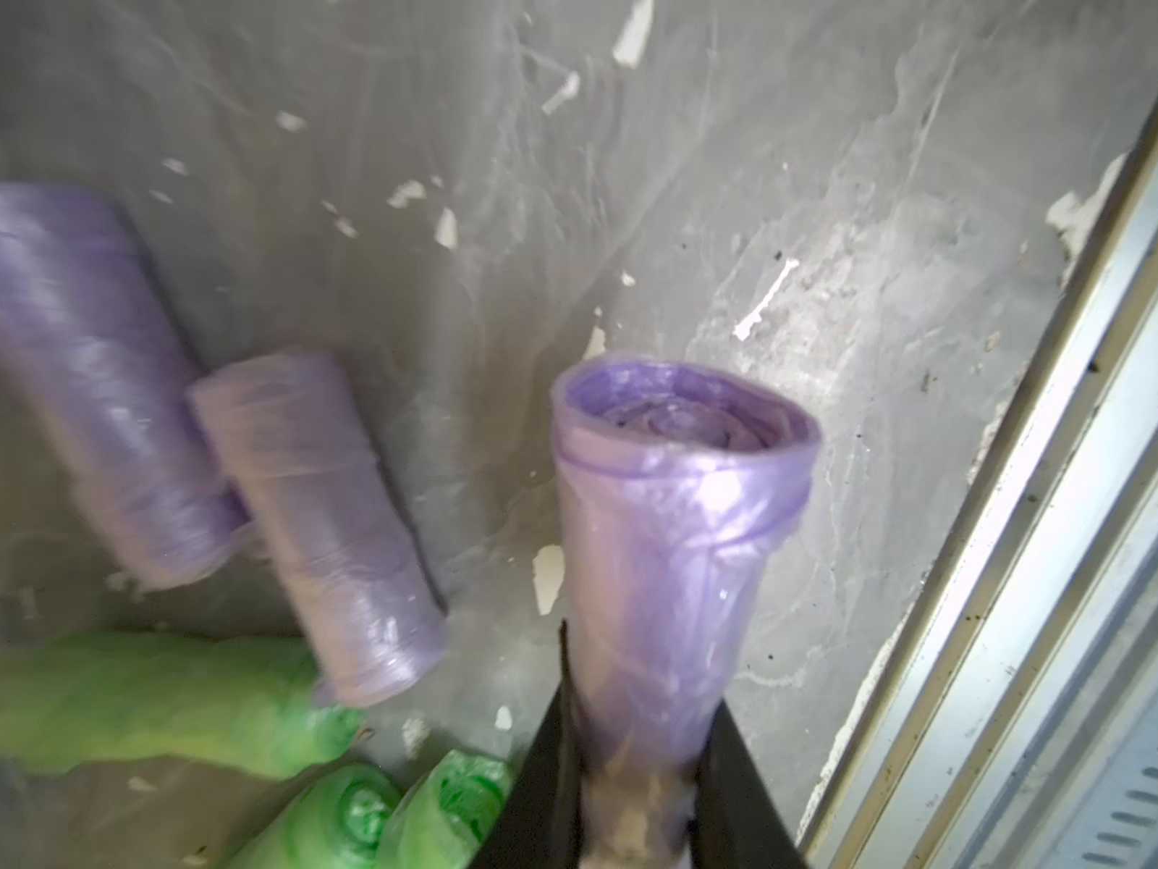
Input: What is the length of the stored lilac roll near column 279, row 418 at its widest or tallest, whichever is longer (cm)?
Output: 9.9
